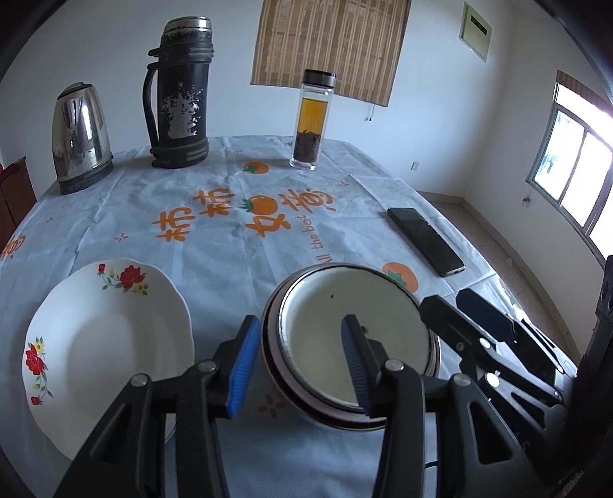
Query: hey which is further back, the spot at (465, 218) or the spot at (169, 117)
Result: The spot at (465, 218)
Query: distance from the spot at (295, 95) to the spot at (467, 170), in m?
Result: 2.45 m
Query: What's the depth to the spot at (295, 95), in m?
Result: 1.43 m
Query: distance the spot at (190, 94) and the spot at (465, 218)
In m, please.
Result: 3.23 m
